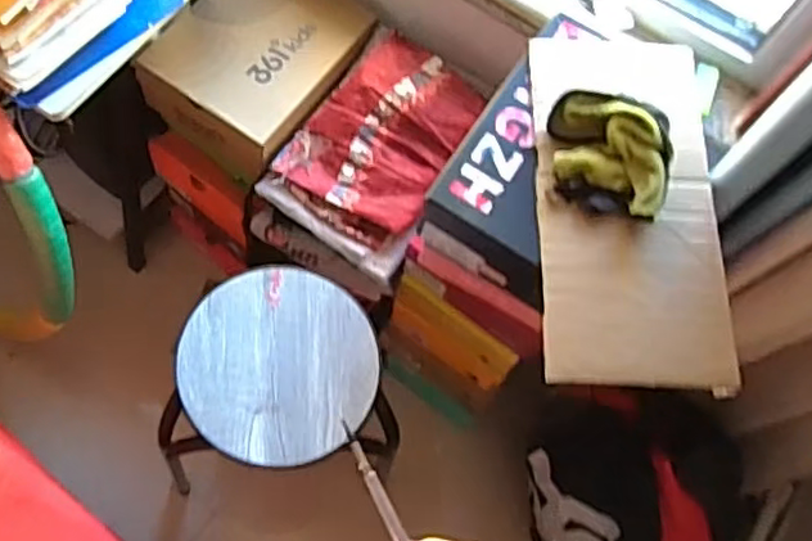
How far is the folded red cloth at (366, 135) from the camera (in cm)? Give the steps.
Edge pixels: (436, 56), (333, 213)
Real span ≈ 27.8 cm
Apparent span = √((436 − 333)² + (213 − 56)²) = 188 px
Focal length ≈ 770 px
Depth = focal length × real span / apparent span = 770 × 27.8 / 188 = 113.9 cm
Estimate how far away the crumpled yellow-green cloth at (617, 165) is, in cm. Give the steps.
Edge pixels: (607, 94), (607, 215)
Real span ≈ 12.8 cm
Apparent span = 215 − 94 = 121 px
Depth = focal length × real span / apparent span = 770 × 12.8 / 121 = 81.5 cm
